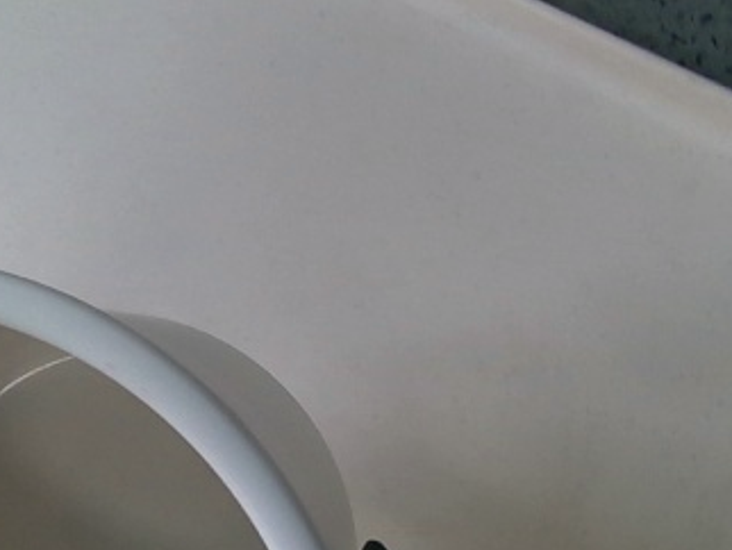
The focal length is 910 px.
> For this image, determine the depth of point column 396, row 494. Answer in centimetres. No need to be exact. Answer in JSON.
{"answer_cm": 21}
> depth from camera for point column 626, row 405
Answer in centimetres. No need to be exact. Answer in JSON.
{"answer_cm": 22}
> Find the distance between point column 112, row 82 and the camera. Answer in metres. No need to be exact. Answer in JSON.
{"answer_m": 0.23}
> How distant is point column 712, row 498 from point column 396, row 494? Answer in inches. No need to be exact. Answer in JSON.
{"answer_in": 3}
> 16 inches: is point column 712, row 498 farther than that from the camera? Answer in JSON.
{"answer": false}
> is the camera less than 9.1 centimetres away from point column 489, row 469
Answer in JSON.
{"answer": false}
